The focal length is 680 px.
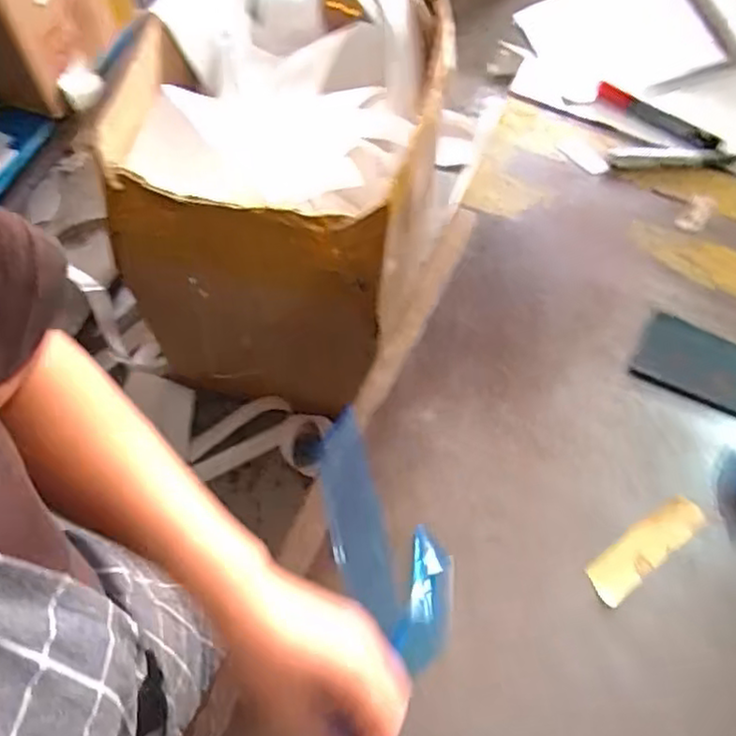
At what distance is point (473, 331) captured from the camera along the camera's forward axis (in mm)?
581

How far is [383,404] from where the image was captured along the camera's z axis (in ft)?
1.79

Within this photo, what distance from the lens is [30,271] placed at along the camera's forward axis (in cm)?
23.5

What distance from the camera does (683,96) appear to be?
0.70m

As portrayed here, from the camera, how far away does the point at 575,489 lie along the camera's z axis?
519 millimetres

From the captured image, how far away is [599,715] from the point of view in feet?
1.46

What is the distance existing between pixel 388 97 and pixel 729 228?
592mm

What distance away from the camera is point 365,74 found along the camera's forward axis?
3.530ft

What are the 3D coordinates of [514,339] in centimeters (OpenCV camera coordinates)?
(12.3, -2.1, 57.7)

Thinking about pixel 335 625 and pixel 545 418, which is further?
pixel 545 418

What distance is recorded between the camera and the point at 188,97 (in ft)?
3.42

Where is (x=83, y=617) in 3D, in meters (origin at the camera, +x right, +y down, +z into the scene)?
(-0.102, 0.090, 0.232)

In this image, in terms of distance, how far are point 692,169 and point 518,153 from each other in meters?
0.16

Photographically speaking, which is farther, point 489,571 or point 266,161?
point 266,161

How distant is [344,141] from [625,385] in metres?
0.66

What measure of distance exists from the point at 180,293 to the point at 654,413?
72.1 centimetres

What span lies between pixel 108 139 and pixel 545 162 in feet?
1.89

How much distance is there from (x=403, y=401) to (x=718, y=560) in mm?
263

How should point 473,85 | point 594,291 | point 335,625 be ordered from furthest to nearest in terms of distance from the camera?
point 473,85 > point 594,291 > point 335,625

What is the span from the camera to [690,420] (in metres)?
0.55

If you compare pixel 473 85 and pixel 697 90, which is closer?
pixel 697 90

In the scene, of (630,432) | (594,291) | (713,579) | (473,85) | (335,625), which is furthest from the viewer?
(473,85)

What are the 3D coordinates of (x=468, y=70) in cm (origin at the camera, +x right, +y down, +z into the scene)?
(24.4, -71.5, 174.4)
